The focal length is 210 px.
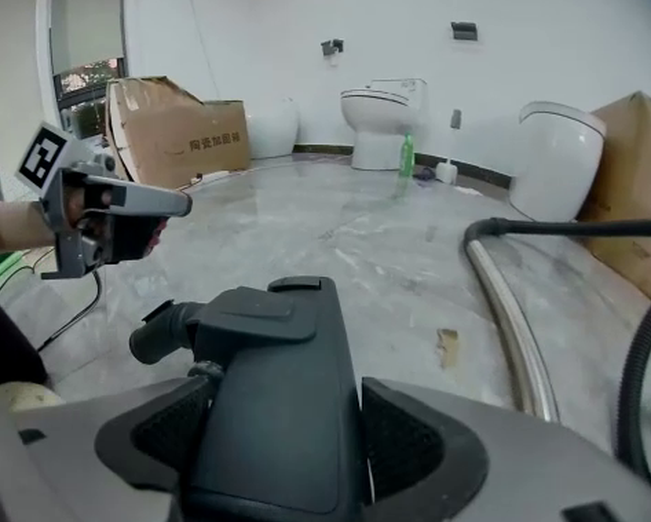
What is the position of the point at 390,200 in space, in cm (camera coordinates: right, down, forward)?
(22.2, -20.4, 70.2)

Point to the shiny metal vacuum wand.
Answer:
(522,335)

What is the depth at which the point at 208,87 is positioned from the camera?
1.823 meters

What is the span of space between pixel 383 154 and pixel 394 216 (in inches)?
32.56

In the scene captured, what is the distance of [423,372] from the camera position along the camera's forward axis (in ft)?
0.659

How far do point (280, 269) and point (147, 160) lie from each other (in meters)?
1.113

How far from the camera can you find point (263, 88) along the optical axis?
1.998m

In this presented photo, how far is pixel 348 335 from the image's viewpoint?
237 mm

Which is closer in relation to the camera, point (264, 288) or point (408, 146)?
point (264, 288)

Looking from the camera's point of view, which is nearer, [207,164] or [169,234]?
[169,234]

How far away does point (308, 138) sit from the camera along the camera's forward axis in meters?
2.118

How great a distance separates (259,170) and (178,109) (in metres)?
0.610

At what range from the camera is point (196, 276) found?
12.36 inches

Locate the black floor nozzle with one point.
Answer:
(274, 390)

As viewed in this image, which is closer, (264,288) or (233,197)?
(264,288)

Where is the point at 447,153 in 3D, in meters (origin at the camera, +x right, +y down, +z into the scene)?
(0.963, -0.820, 1.463)

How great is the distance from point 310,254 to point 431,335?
0.239 m

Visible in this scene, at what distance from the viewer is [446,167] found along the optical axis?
1.065 metres

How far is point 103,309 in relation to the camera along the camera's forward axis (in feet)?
0.731
